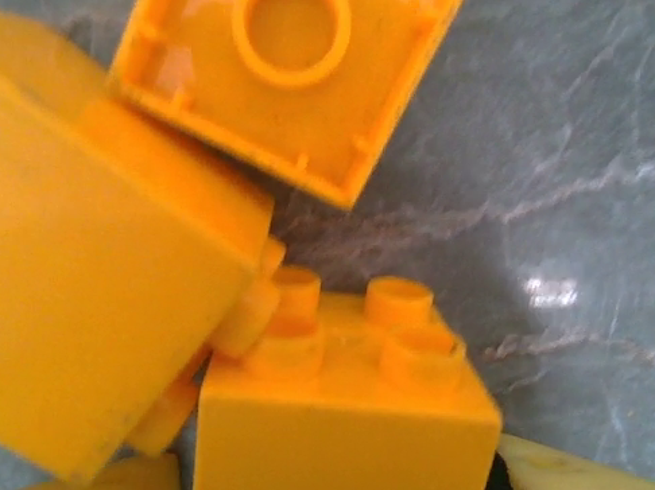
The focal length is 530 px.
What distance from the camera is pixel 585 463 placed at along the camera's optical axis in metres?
0.08

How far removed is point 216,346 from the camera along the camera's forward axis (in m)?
0.06

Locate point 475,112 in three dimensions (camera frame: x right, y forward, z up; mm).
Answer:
(21, 76, 19)

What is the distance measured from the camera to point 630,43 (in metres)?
0.07

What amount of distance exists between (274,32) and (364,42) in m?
0.01

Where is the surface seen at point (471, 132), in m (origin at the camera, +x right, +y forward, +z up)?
(0.021, 0.077, 0.016)

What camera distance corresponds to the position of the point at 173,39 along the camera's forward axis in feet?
0.20

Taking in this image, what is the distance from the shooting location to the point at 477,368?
8.8 cm

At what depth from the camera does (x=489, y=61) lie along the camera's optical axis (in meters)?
0.07

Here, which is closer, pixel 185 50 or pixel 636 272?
pixel 185 50

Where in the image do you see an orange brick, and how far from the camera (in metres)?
(347,455), 0.065 metres

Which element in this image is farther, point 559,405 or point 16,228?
point 559,405

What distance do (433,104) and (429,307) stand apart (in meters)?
0.03

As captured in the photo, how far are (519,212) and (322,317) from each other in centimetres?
3.4

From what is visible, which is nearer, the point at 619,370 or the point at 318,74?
the point at 318,74

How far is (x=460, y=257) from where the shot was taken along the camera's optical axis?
0.08 m

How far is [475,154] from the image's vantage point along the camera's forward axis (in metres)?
0.08
